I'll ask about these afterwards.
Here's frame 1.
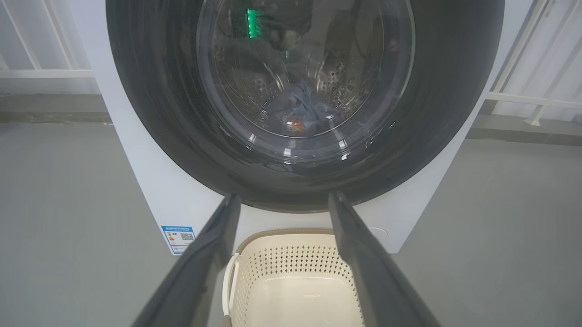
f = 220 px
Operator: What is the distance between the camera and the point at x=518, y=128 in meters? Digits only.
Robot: 1.080
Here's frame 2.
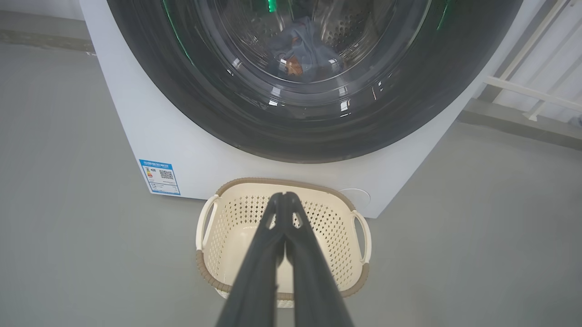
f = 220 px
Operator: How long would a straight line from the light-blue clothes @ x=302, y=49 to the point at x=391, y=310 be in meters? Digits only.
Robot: 0.498
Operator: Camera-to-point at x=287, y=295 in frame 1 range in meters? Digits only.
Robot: 0.472
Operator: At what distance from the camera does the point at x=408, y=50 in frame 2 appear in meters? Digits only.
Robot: 0.277
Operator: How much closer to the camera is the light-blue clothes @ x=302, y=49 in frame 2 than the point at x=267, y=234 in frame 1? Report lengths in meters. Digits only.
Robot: 0.088
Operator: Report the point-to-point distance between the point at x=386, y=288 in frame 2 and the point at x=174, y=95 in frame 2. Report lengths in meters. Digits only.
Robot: 0.514
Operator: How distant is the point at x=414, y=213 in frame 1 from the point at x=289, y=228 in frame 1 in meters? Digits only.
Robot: 0.264
